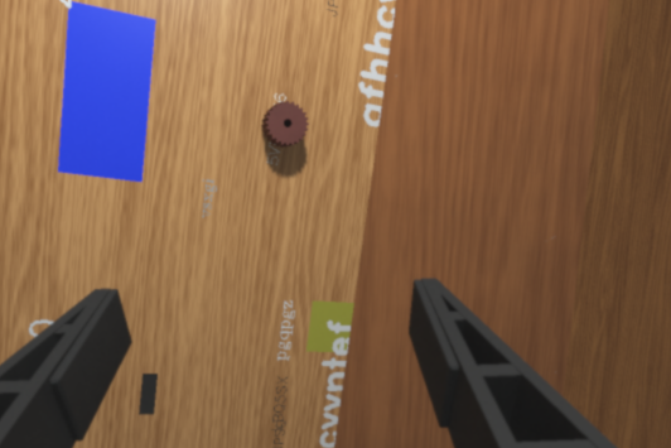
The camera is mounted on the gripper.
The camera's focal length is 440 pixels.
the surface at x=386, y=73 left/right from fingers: 7.6 cm to the right
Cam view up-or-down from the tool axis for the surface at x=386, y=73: up
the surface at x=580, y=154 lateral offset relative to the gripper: 26.7 cm to the right
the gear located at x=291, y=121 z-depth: 31.4 cm
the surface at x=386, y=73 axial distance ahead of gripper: 28.4 cm
